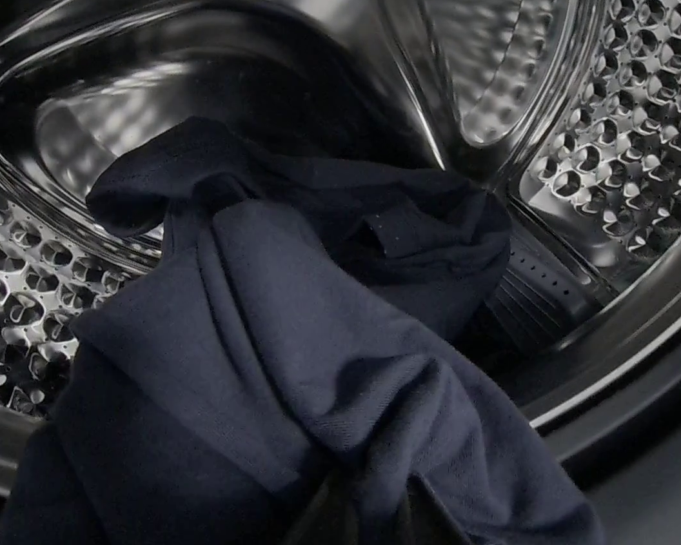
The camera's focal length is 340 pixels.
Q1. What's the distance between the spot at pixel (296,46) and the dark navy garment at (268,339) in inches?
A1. 7.7

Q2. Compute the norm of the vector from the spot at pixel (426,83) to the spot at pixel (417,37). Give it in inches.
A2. 1.4

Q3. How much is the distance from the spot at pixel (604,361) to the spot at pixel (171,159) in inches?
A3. 7.0

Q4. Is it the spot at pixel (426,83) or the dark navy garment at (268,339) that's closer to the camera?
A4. dark navy garment at (268,339)

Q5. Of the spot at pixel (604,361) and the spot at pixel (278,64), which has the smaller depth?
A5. spot at pixel (604,361)

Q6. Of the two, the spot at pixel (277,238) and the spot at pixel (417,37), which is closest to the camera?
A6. spot at pixel (277,238)

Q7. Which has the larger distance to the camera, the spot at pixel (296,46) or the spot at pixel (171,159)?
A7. spot at pixel (296,46)

